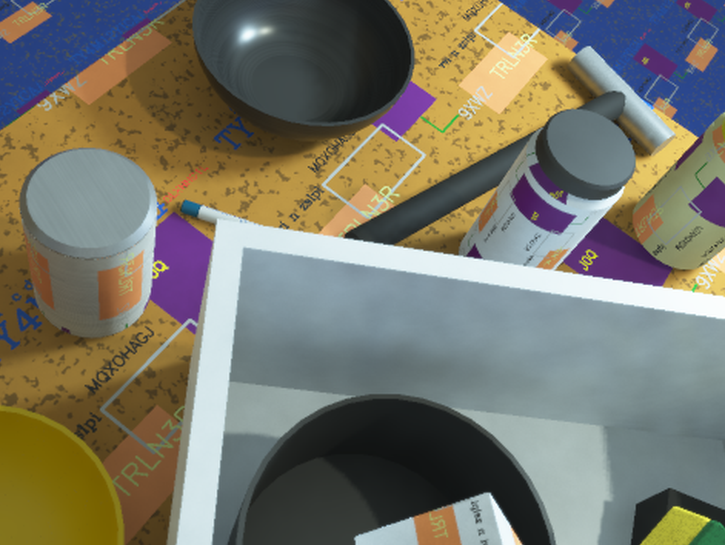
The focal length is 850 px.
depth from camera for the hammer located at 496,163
67.0 centimetres
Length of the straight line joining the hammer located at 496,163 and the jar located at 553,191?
14.8 centimetres
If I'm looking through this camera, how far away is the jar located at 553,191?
52.7 centimetres
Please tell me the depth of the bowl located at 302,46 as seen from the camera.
70.7 centimetres
